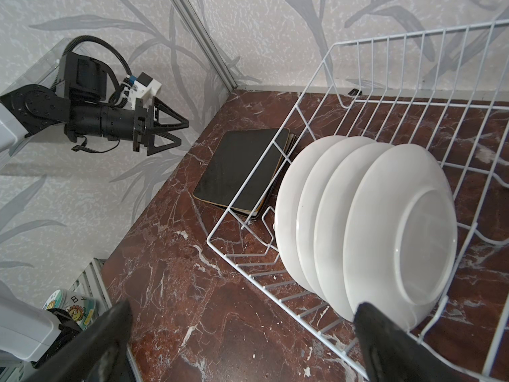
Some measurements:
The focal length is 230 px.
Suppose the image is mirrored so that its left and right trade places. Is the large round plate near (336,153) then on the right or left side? left
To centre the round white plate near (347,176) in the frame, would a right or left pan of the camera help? right
